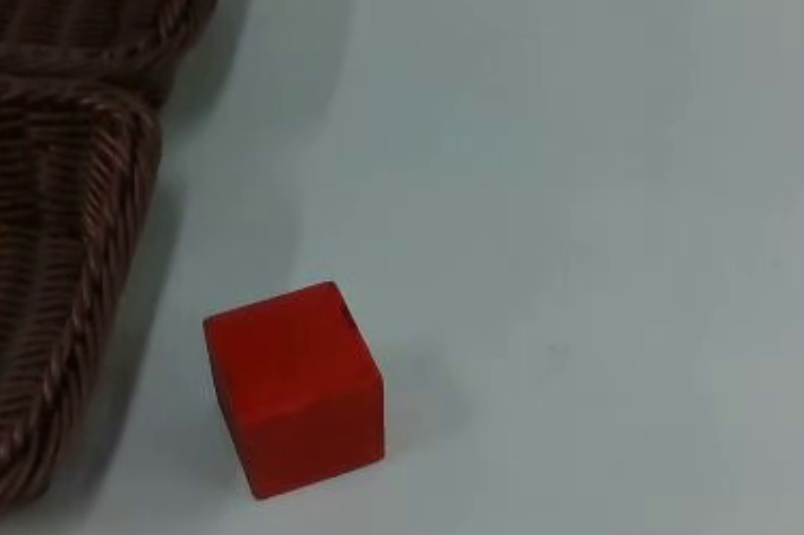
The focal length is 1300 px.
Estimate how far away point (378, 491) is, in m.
0.458
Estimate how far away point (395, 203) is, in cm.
55.1
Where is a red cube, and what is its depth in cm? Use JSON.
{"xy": [297, 388], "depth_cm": 42.8}
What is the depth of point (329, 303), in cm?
45.1
